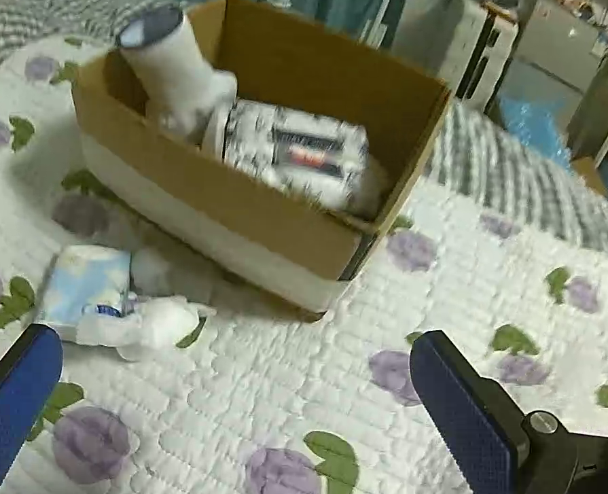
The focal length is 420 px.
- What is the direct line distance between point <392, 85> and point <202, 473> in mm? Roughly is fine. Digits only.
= 316
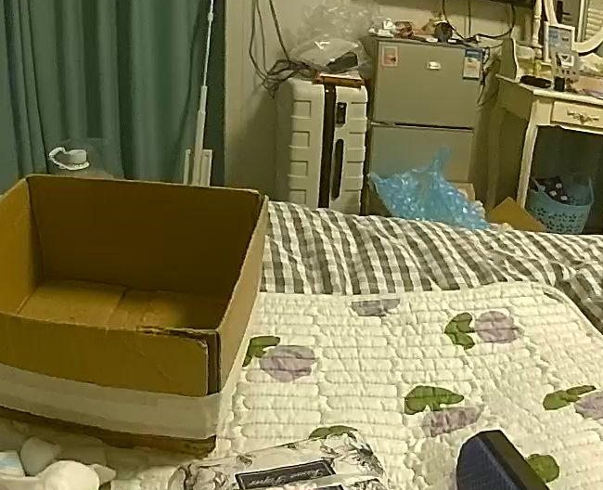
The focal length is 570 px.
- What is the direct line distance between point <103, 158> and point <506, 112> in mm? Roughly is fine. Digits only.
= 1698
